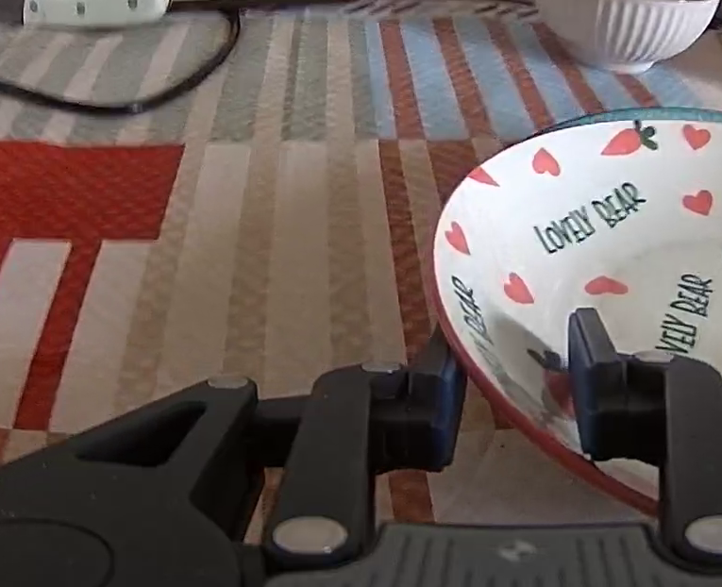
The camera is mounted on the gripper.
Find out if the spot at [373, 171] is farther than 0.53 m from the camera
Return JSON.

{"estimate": false}

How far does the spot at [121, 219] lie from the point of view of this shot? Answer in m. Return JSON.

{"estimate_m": 0.274}

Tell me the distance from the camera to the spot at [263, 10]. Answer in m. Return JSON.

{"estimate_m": 0.433}

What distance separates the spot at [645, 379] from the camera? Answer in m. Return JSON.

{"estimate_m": 0.103}

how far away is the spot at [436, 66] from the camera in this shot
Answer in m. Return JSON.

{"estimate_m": 0.379}

